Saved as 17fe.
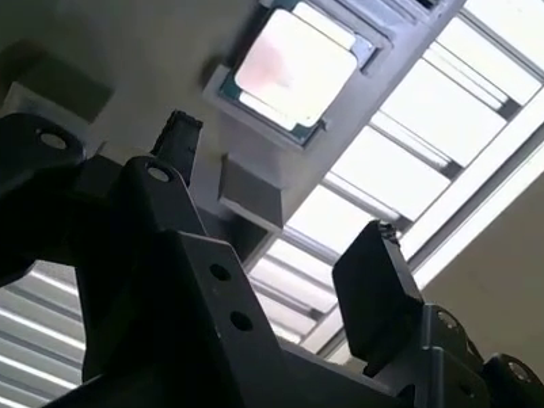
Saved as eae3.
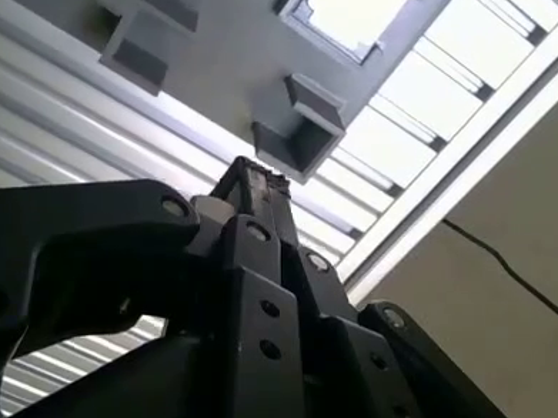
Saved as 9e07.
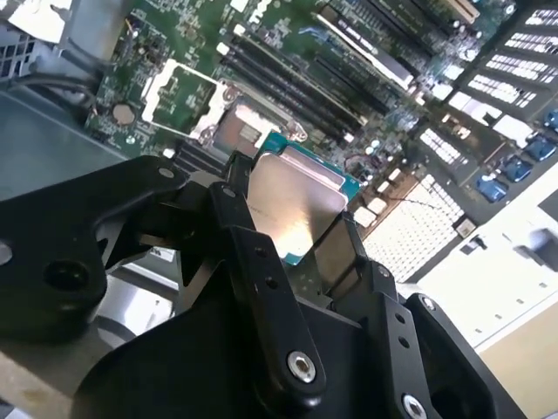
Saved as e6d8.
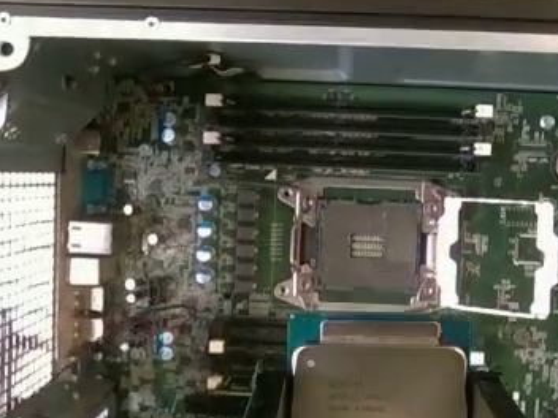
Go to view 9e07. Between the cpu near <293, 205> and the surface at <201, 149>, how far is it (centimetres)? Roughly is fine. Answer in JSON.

{"answer_cm": 25}

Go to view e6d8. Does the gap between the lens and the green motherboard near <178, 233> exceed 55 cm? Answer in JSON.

{"answer": false}

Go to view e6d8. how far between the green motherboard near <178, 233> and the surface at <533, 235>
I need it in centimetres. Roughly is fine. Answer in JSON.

{"answer_cm": 20}

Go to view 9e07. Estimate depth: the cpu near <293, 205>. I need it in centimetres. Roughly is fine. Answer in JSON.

{"answer_cm": 14}

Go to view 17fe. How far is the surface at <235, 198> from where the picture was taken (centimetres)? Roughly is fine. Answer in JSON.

{"answer_cm": 24}

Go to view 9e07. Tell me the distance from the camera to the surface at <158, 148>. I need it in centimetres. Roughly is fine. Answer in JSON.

{"answer_cm": 36}

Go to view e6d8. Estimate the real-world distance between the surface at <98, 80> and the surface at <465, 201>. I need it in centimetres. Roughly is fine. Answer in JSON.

{"answer_cm": 20}

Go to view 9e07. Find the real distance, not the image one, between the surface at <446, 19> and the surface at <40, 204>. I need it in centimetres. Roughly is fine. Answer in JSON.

{"answer_cm": 35}

